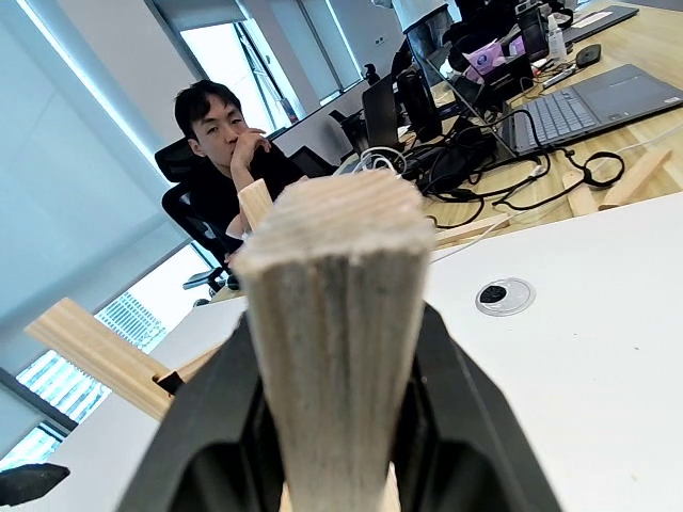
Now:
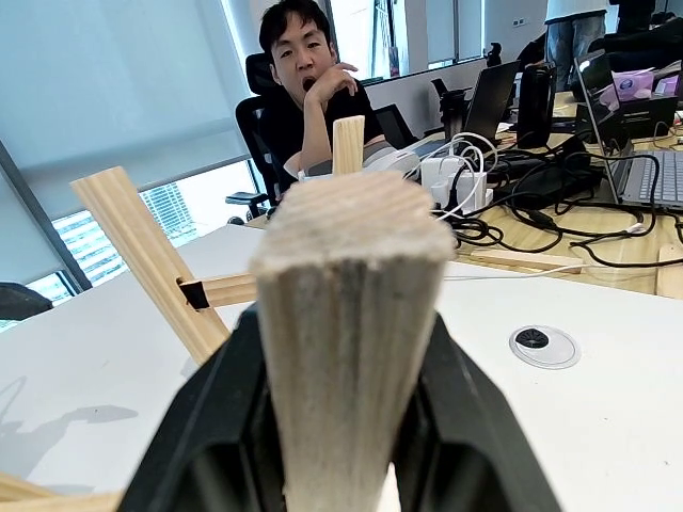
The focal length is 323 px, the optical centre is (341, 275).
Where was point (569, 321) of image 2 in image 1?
[515, 266]
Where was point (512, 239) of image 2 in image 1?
[446, 219]
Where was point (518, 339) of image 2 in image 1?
[482, 300]
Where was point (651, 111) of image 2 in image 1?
[511, 72]
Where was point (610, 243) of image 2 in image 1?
[523, 191]
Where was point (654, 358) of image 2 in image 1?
[591, 267]
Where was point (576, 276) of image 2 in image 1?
[508, 228]
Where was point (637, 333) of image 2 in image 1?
[570, 253]
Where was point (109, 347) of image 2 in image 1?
[121, 473]
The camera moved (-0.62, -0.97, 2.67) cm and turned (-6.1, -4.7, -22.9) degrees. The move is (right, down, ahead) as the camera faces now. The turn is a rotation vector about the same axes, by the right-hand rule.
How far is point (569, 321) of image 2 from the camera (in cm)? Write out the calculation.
Match in image 1: (515, 266)
Lens distortion: small
With the camera's turn undone = (515, 266) rotated by (6.1, 4.7, 22.9) degrees = (546, 308)
Parallax in x = 546 - 569 = -23 px
Pixels from centre = 546 - 341 = 205 px
Depth = (focal length × move right - pixels from centre × move ahead) / parallax = (323 × (-0.62) - 205 × 2.67) / (-23) = (-200.26 - 547.35) / (-23) = -747.61 / (-23) = 32.5 cm
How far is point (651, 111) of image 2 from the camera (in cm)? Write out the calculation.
Match in image 1: (511, 72)
Lens distortion: small
With the camera's turn undone = (511, 72) rotated by (6.1, 4.7, 22.9) degrees = (642, 109)
Parallax in x = 642 - 651 = -9 px, too small to triangulate
Depth by eye ≈ 80.8 cm
